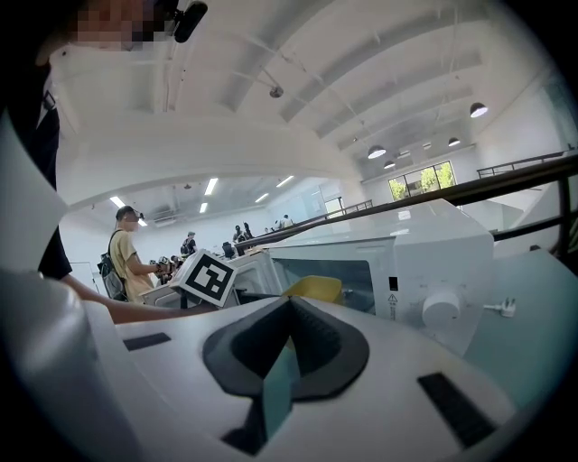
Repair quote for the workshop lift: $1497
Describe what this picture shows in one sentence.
A fisheye view from a gripper with dark jaws shows a white microwave-like appliance with a yellow object by its opening, in a bright white hall with people in the background.
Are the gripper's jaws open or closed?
They look closed, or nearly so, at the tips.
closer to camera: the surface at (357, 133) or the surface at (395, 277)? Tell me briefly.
the surface at (395, 277)
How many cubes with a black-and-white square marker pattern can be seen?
Just one
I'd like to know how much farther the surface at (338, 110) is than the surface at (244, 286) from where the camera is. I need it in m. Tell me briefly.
2.70 m farther.
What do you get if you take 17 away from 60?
Taking 17 away from 60 leaves 43.
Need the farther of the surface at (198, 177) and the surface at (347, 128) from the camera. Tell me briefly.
The surface at (347, 128), by depth.
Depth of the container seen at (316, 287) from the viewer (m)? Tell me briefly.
Depth: 0.31 m.
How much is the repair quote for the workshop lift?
$1497
